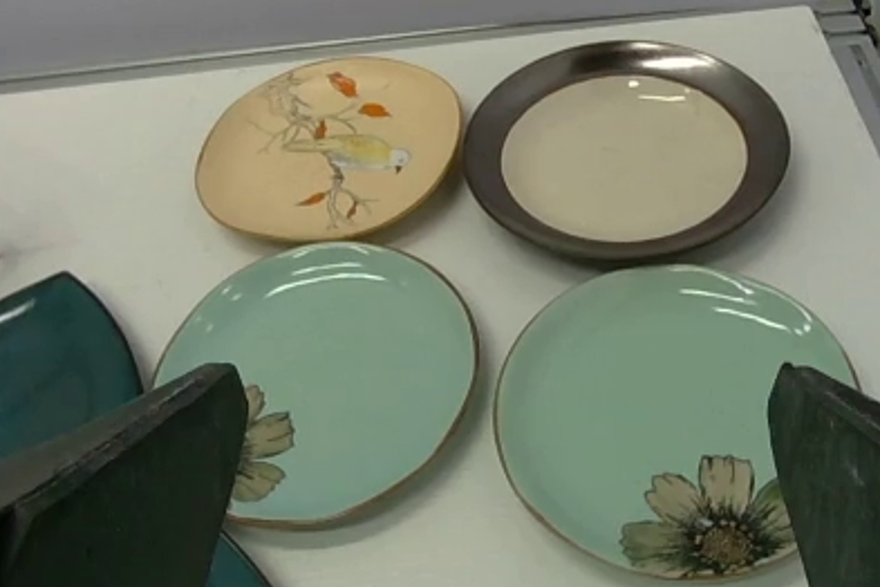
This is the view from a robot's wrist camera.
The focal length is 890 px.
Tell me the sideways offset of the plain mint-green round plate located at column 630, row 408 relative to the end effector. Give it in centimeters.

right: 7.1

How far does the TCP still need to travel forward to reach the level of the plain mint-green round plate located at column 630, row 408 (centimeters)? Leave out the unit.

17.7

